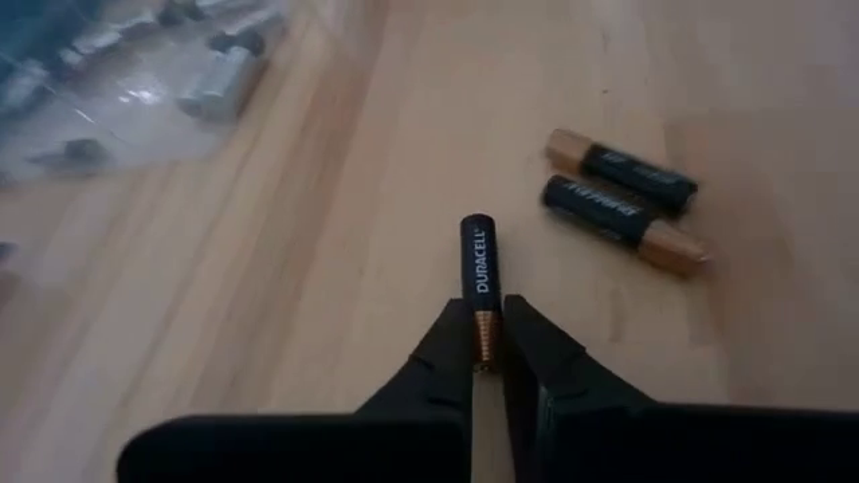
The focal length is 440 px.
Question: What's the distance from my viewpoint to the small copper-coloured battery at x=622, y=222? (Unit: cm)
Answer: 11.0

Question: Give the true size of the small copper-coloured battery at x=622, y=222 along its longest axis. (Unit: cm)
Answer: 4.2

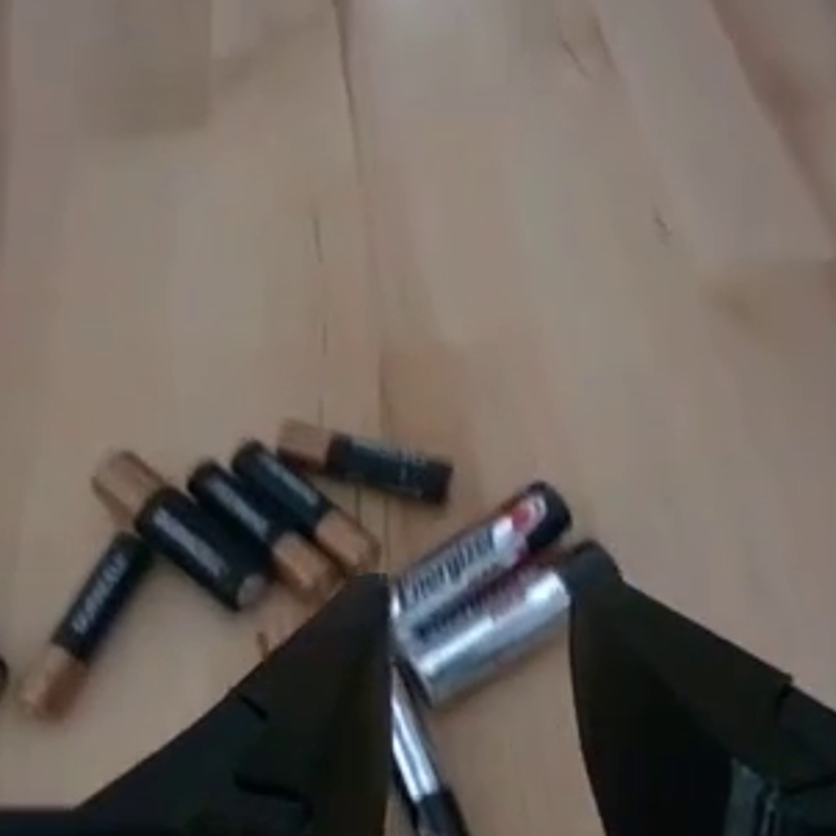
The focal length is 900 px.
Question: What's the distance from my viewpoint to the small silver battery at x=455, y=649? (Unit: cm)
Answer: 18.2

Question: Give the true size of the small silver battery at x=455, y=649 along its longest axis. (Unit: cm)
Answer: 4.9

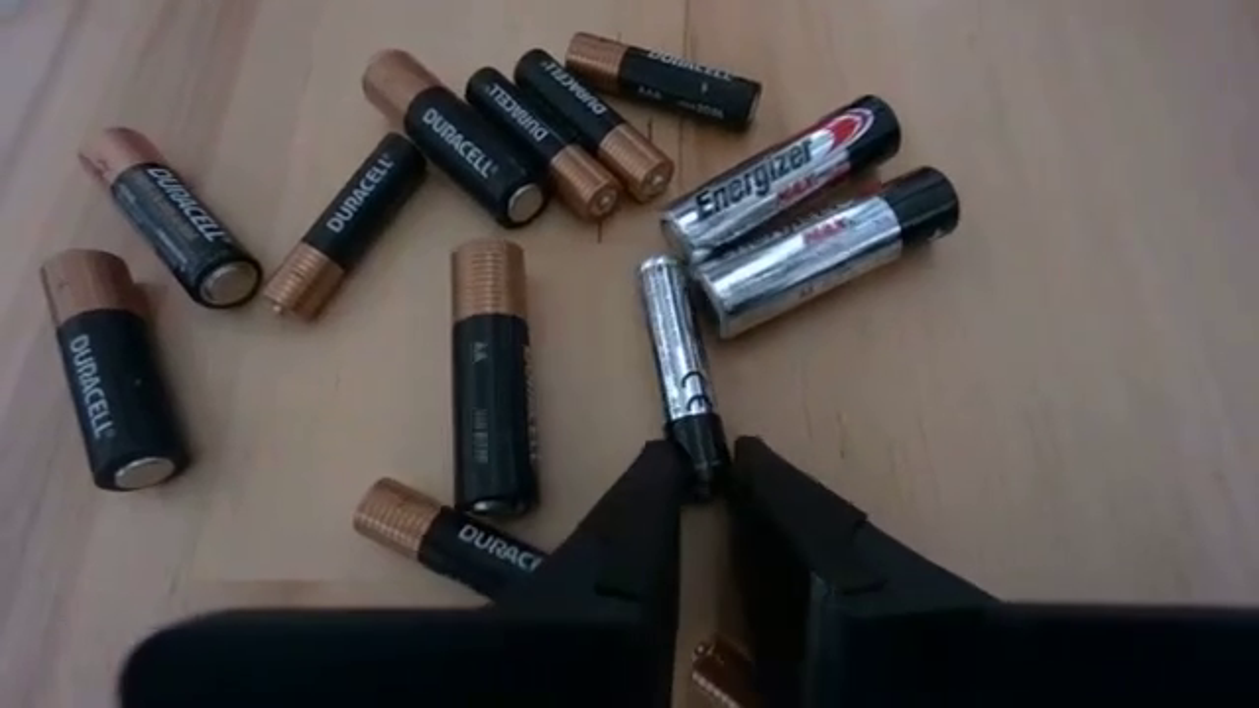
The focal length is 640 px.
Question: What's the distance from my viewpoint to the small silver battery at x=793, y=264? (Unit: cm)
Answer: 11.0

